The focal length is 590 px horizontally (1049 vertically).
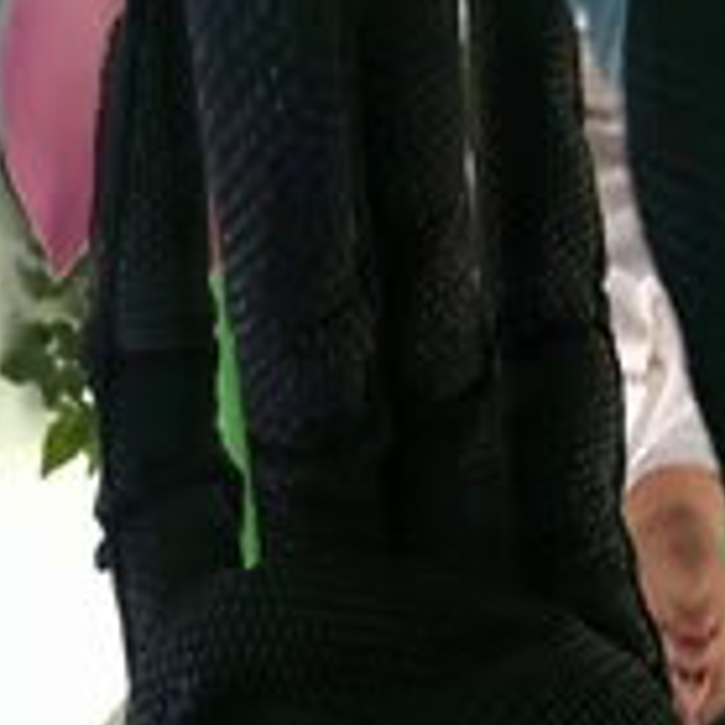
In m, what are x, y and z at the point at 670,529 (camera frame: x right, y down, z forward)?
(0.411, 0.125, 0.784)

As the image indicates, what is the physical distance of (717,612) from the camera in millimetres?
756

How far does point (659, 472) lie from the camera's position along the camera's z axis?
0.799 meters

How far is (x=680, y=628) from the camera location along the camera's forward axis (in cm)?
76.7

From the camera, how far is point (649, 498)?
0.804 metres

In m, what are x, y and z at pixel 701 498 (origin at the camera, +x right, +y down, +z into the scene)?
(0.455, 0.102, 0.784)

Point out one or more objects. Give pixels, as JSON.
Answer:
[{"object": "pink flower", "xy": [70, 59]}]

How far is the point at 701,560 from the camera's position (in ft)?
2.510

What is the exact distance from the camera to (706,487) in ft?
2.589

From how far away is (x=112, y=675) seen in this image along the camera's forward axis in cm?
266.8

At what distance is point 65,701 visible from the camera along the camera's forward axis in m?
2.617
